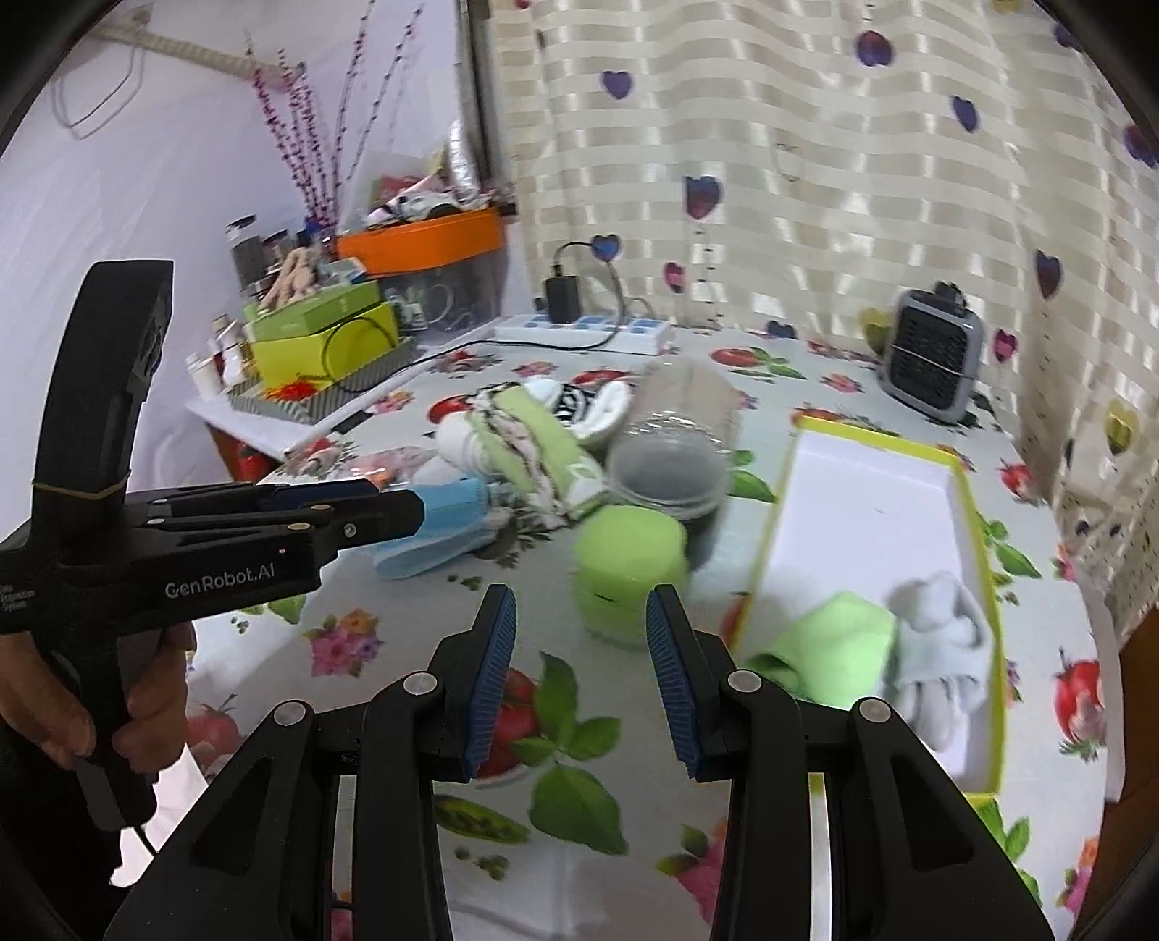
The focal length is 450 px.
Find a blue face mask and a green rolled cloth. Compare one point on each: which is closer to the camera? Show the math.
Blue face mask: at (450, 518), depth ≈ 28.5 cm
Green rolled cloth: at (627, 565), depth ≈ 19.5 cm
Comparison: 19.5 < 28.5
Answer: green rolled cloth
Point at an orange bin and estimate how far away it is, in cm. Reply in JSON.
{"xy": [428, 239], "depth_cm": 57.2}
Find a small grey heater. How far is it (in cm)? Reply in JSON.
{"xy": [931, 363], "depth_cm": 35.5}
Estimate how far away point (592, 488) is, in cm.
30.1
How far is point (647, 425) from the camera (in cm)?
28.7
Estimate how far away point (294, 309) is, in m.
0.558
